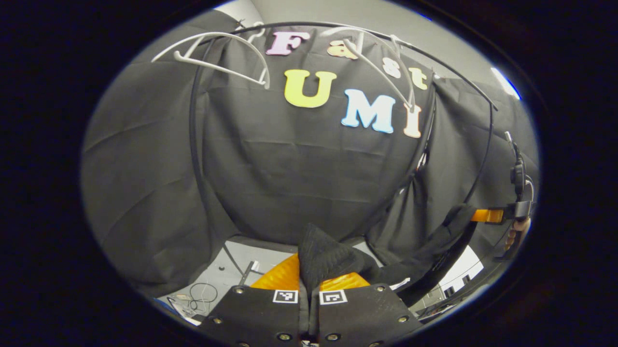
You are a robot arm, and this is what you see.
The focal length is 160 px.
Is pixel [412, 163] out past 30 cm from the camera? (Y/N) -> Y
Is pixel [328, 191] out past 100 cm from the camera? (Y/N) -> N
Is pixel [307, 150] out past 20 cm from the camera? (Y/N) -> Y
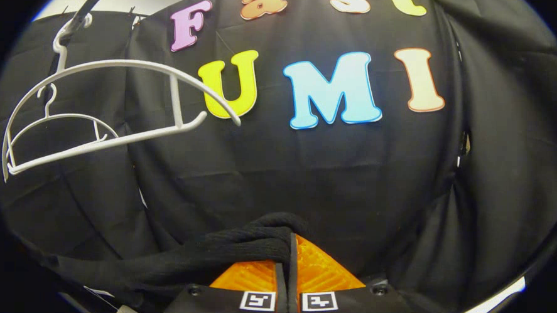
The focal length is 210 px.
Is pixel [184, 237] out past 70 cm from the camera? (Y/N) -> Y
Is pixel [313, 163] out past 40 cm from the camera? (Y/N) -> Y
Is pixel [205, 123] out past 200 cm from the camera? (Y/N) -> N
